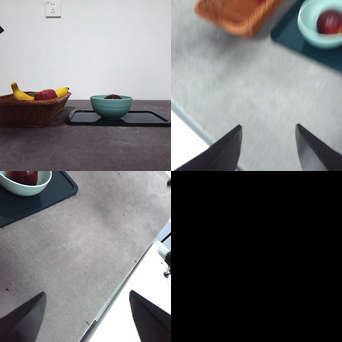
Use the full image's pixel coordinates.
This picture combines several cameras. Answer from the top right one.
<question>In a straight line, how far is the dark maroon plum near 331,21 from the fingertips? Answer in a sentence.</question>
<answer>The gap between the jaw tips and the dark maroon plum near 331,21 is about 28.4 centimetres.</answer>
